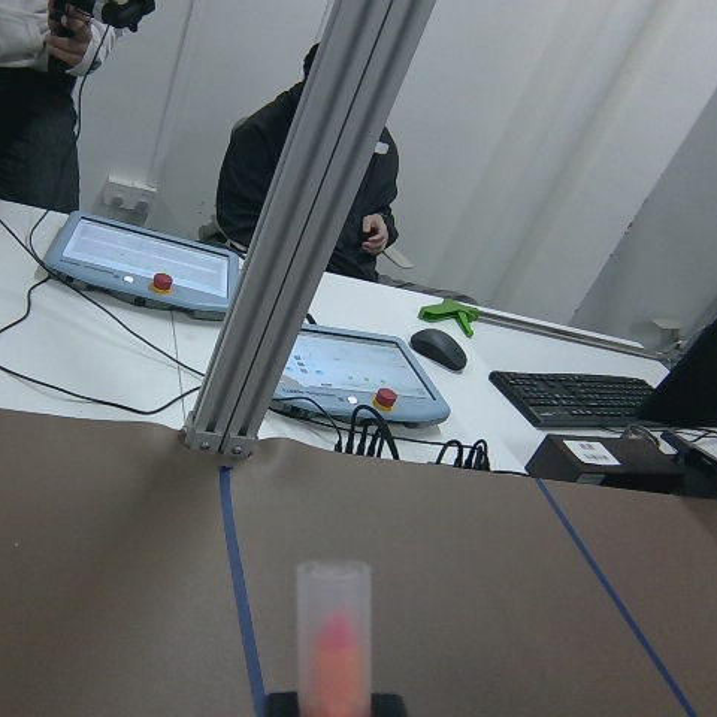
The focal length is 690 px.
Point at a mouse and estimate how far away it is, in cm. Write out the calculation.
Location: (429, 342)
Endpoints: (414, 334), (466, 360)
Apparent size = sqrt((466 - 414)^2 + (360 - 334)^2) = 58 px
Actual size ≈ 10.5 cm
Distance = focal length * actual size / apparent size = 690 * 10.5 / 58 = 124.9 cm
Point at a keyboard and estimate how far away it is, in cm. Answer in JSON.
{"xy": [551, 399], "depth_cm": 123.0}
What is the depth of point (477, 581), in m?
0.648
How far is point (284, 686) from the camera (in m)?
0.493
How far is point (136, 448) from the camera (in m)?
0.641
